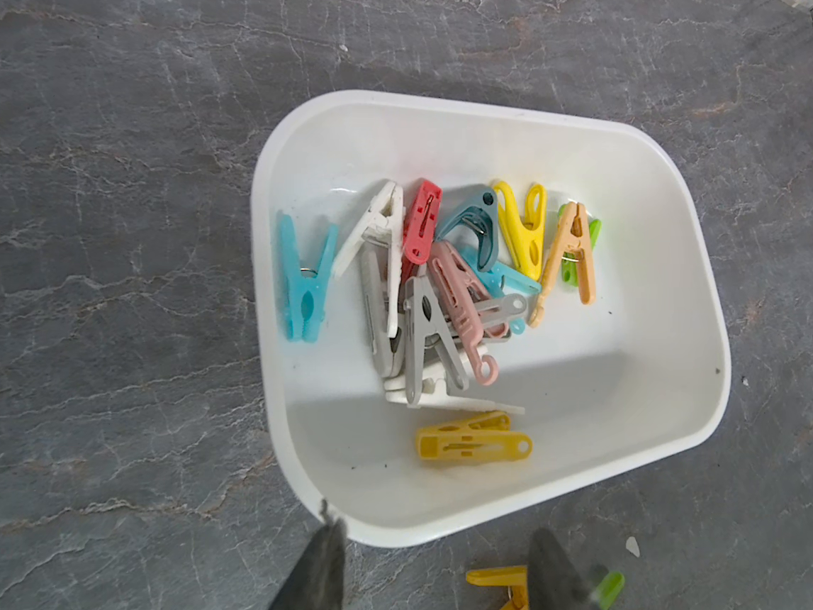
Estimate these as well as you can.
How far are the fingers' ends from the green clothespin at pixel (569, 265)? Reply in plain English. Something like 22.9 centimetres.
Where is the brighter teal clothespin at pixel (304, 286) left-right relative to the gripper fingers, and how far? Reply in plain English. Should be 5.8 centimetres to the left.
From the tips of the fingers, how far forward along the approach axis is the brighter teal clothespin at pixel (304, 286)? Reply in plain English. 13.0 centimetres more.
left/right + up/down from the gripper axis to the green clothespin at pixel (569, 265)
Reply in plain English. Move 8.7 centimetres to the right and 4.1 centimetres down.
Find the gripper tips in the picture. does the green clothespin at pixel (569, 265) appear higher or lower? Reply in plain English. The green clothespin at pixel (569, 265) is higher in the picture.
